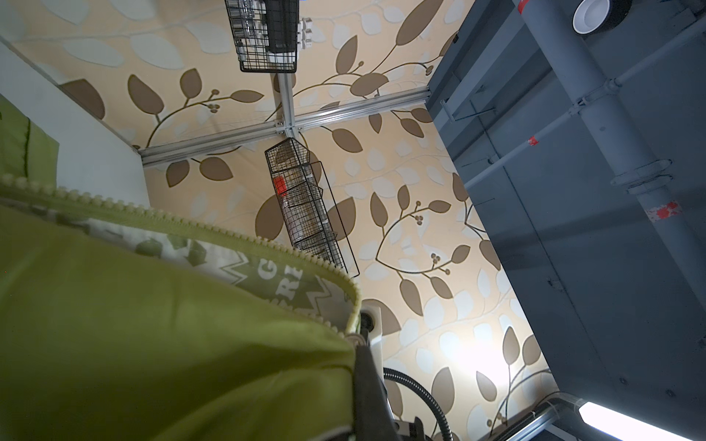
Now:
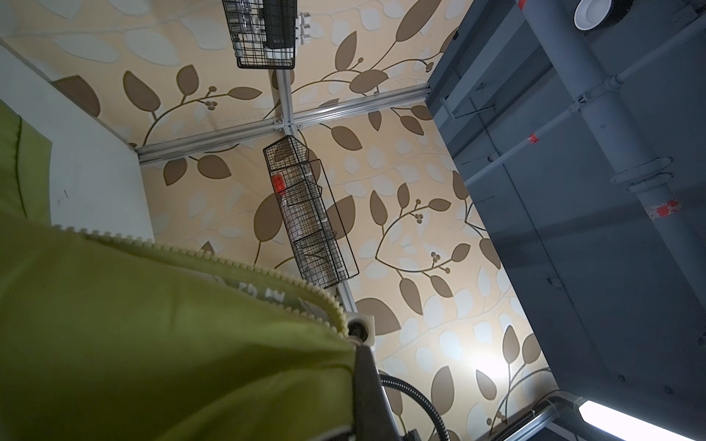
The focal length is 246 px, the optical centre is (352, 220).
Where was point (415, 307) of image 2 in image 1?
[415, 308]
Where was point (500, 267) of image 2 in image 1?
[500, 268]
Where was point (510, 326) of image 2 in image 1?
[510, 328]
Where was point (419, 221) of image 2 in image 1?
[419, 222]
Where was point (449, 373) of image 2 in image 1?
[449, 375]
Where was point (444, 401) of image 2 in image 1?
[444, 402]
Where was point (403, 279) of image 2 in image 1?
[403, 280]
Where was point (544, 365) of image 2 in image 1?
[544, 366]
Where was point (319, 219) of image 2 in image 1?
[320, 220]
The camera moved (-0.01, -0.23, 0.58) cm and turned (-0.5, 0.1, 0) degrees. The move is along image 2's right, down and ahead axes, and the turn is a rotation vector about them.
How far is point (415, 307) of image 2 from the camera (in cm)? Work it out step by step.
Same point in image 1: (415, 308)
Lens distortion: small
With the camera's turn undone = (415, 308) rotated by (0.5, -0.1, 0) degrees = (414, 306)
Parallax in x = 414 − 415 = -1 px, too small to triangulate
Depth ≈ 73.7 cm
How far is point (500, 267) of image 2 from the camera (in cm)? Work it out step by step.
Same point in image 1: (500, 268)
Lens distortion: small
With the camera's turn undone = (500, 268) rotated by (0.5, -0.1, 0) degrees = (499, 266)
Parallax in x = 499 − 500 = -1 px, too small to triangulate
Depth ≈ 81.6 cm
